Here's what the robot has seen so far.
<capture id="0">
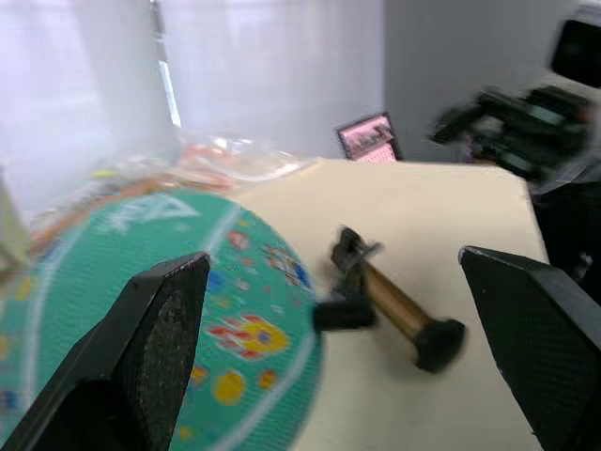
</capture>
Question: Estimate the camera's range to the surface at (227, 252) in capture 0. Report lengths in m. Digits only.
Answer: 0.165

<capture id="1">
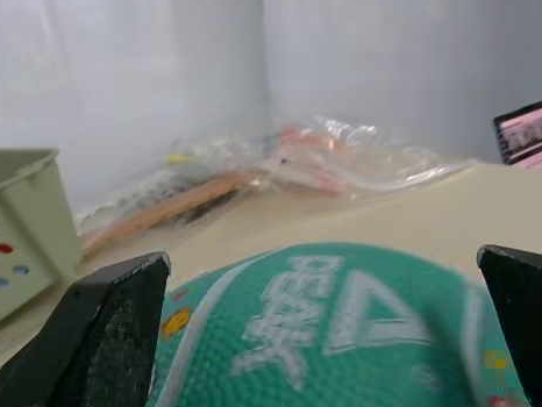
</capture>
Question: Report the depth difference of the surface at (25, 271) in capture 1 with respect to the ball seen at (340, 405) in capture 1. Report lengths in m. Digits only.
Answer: 0.297

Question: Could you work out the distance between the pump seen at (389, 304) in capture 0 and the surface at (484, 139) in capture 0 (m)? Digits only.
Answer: 0.159

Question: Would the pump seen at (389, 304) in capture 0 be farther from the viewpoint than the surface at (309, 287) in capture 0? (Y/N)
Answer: Y

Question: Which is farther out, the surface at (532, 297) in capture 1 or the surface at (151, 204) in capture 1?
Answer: surface at (151, 204) in capture 1

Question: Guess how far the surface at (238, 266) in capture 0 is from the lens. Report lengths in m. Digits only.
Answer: 0.164

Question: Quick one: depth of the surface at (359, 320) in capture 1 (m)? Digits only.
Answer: 0.096

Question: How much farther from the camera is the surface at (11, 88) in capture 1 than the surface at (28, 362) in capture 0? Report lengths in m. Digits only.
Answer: 0.524

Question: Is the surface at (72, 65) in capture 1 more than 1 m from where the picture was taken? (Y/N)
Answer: N

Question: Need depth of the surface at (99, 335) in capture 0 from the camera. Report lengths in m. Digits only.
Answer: 0.060

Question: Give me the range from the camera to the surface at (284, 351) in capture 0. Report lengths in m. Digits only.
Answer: 0.159

